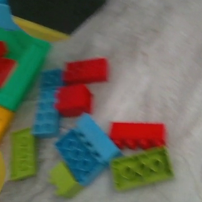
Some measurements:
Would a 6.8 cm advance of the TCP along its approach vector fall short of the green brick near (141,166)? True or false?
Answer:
true
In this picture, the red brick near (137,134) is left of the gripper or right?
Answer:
right
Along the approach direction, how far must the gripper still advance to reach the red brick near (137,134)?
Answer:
approx. 0.148 m
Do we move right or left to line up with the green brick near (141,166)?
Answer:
right
